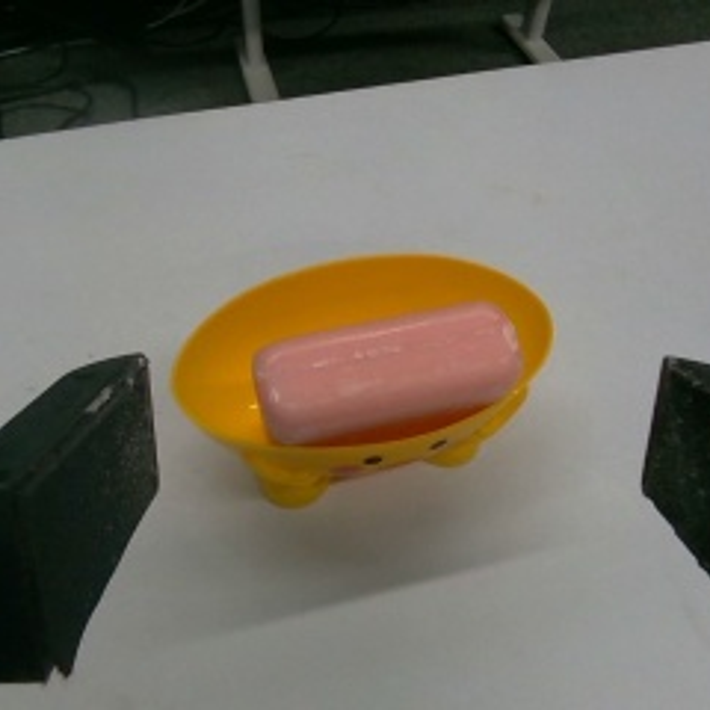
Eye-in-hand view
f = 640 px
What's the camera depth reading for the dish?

225 millimeters

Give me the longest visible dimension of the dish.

124 millimeters

